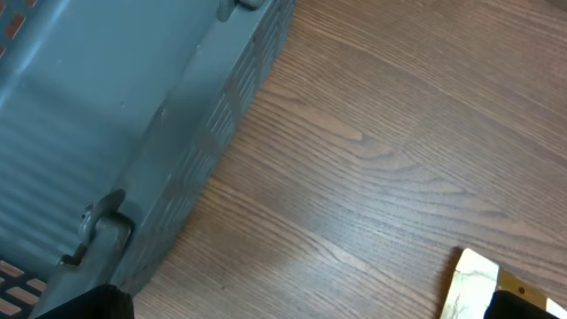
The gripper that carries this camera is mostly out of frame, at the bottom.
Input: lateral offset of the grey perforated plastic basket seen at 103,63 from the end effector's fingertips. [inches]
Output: Left by 8.6 inches.
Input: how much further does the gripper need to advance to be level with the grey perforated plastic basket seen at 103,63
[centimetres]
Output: 34.2 centimetres.
